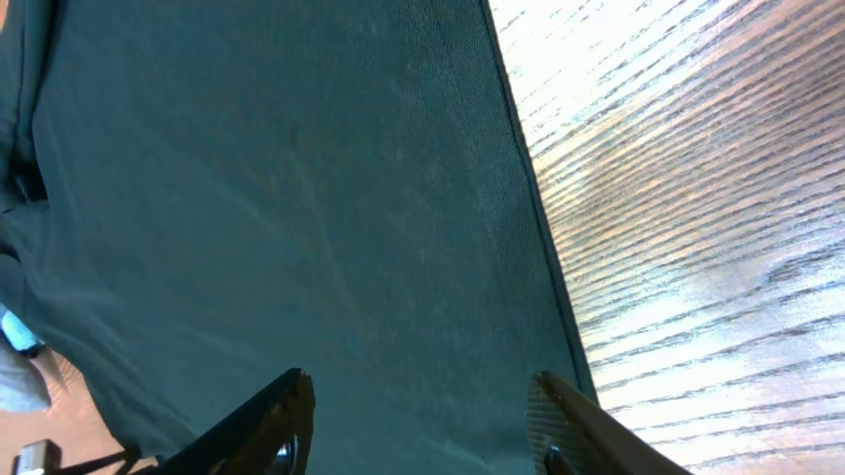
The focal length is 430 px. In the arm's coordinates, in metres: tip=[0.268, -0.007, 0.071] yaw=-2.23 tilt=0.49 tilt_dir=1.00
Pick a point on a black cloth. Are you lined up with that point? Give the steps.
Black cloth: pixel (264, 198)
Where the gripper would land: (524, 241)
Gap right in the picture ~ -0.137 m
Gap up in the picture ~ -0.010 m, ignoring height (the point only appears above the landing spot because of the viewpoint)
Picture right, in the arm's axes = (cos(yaw), sin(yaw)) = (cos(-2.23), sin(-2.23)) = (-0.612, -0.790)
Picture up, in the arm's axes = (-sin(yaw), cos(yaw)) = (0.790, -0.612)
Move = gap right * picture right + gap up * picture up = -0.137 * (-0.612, -0.790) + (-0.010) * (0.790, -0.612) = (0.076, 0.114) m
Goal = tip + move = (0.268, -0.007) + (0.076, 0.114) = (0.344, 0.107) m
Length of the move = sqrt(0.076**2 + 0.114**2) = 0.137 m
Lined up (within 0.02 m)? 0.137 >= 0.02, so no
